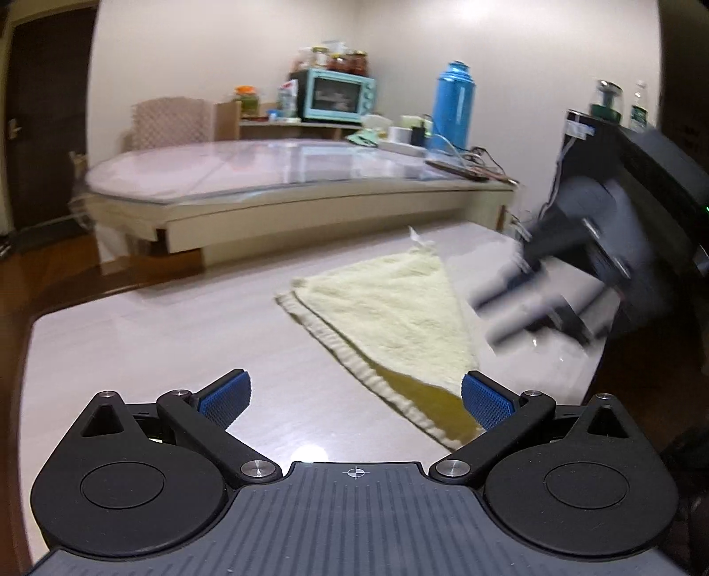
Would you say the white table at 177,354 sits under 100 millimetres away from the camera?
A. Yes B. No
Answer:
B.
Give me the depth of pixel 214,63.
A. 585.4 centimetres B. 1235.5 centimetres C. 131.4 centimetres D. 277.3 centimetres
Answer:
C.
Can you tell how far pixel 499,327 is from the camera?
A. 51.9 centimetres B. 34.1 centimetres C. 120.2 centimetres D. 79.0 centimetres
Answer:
B.
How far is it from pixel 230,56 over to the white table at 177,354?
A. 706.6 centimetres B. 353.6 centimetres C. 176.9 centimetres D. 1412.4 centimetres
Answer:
C.
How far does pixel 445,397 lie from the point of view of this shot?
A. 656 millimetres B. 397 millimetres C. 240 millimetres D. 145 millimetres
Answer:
C.
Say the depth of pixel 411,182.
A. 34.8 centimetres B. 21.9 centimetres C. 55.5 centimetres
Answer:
C.
